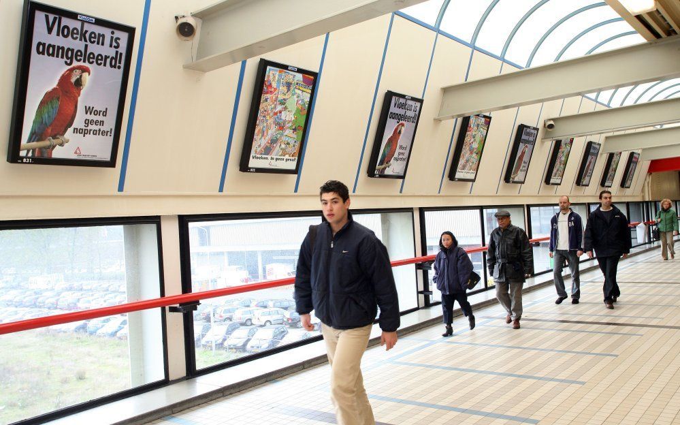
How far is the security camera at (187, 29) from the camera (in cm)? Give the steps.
Edges: (186, 15), (186, 40)
Actual size: about 23.6 cm
Apparent size = 40 - 15 = 25 px
Focal length: about 570 px
Depth = focal length * actual size / apparent size = 570 * 23.6 / 25 = 538.1 cm
